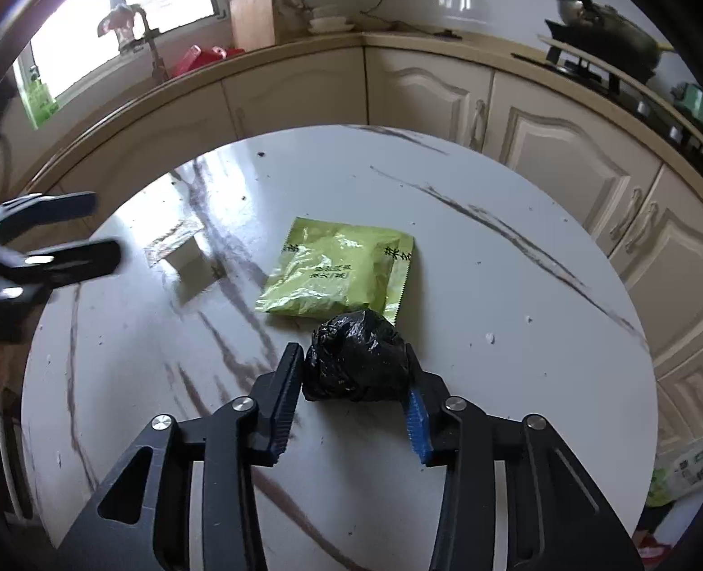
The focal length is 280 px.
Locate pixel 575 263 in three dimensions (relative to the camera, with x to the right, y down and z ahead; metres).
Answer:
(0.163, -0.015, 0.154)

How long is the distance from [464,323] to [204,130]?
630 mm

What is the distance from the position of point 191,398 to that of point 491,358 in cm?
15.5

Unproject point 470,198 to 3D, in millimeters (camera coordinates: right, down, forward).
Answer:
(94, -68, 197)

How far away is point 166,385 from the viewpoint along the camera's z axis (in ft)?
0.404

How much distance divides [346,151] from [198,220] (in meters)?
0.153

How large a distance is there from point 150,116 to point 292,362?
60.0 centimetres

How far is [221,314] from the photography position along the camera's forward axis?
0.489 feet

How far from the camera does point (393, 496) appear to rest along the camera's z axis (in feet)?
0.298

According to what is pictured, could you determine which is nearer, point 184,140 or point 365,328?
point 365,328

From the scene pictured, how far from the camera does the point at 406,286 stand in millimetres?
153

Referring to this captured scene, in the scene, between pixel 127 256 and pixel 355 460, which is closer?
pixel 355 460

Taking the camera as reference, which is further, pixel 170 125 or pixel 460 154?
pixel 170 125

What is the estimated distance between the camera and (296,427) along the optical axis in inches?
4.41

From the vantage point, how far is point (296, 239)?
0.176m

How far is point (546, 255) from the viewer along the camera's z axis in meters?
0.160

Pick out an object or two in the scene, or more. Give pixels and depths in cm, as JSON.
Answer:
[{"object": "green foil packet", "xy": [338, 273], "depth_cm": 14.8}, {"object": "crumpled black plastic wad", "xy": [355, 358], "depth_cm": 9.9}, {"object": "small snack wrapper", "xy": [177, 244], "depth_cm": 15.8}, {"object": "round marble table", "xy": [507, 397], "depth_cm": 11.1}]

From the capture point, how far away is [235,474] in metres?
0.049
